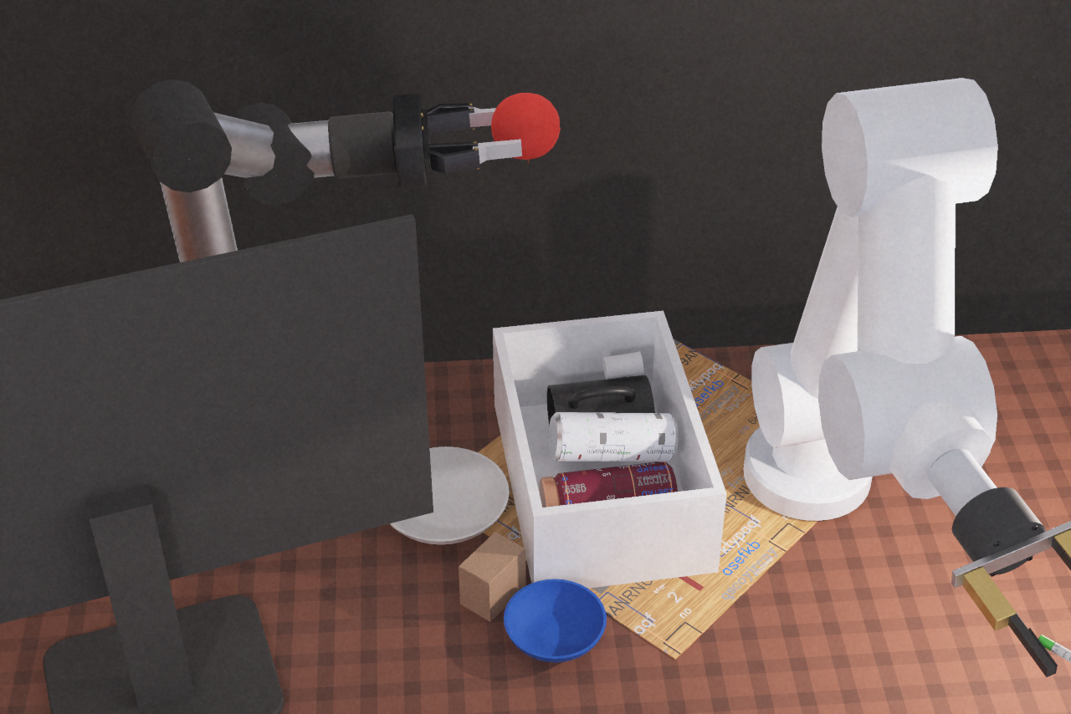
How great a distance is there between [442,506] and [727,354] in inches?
17.00

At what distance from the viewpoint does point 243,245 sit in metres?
2.304

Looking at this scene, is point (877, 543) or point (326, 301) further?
point (877, 543)

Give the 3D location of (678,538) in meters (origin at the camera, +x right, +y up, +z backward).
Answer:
(0.149, -0.189, -1.704)

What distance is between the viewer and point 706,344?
2.490 metres

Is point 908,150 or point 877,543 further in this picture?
point 877,543

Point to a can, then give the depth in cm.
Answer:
(612, 436), 175.2 cm

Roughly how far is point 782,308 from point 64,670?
48.63 inches

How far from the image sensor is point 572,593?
1.705m

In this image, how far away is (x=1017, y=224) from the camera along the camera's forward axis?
2.384 meters

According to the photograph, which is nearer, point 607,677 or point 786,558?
point 607,677

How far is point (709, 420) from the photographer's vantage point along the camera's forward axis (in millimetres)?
1930

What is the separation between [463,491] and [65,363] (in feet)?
1.950

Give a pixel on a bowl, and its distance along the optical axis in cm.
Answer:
(555, 619), 169.8 cm

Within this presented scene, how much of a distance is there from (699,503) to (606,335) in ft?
0.959

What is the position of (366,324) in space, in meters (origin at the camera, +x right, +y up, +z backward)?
(-0.148, 0.028, -1.434)

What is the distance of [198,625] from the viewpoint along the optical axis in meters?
1.686

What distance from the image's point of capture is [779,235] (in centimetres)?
236.4

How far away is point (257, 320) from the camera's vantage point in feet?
4.561
